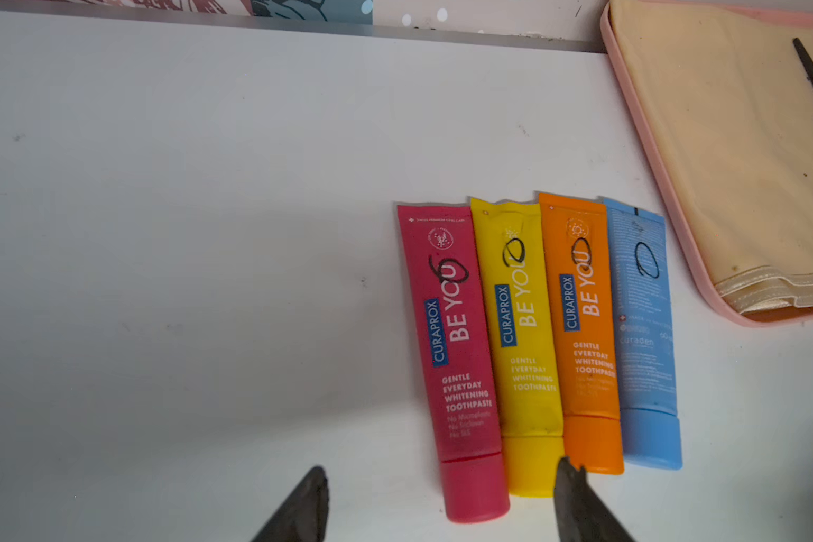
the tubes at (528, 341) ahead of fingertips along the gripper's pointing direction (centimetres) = 8.1
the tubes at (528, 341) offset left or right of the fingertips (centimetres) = 4.5 to the right
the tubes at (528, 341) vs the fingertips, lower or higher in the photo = higher
